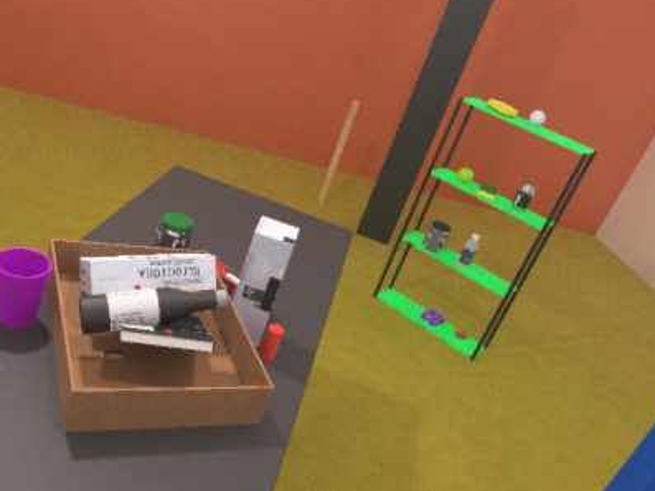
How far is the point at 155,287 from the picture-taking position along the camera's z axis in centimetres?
107.1

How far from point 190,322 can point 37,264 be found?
271mm

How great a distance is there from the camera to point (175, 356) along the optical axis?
1.092m

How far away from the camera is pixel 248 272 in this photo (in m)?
1.138

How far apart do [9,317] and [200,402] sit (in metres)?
0.347

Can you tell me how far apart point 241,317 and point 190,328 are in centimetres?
13.8

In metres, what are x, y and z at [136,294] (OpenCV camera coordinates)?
(-0.300, 0.076, 1.001)

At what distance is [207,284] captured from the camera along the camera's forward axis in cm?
111.2

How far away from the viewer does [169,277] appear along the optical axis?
1.081 meters

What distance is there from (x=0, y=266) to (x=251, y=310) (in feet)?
1.397

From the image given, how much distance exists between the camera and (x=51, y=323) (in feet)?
3.454

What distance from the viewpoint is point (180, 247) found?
130.3 cm

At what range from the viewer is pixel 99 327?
97.0 cm

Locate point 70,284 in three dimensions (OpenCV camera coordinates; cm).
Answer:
(-47.4, 7.1, 116.7)

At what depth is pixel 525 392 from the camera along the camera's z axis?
270.7cm

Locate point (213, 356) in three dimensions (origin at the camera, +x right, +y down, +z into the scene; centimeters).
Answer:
(-20.0, 19.5, 112.7)

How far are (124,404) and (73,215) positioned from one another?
6.690 feet
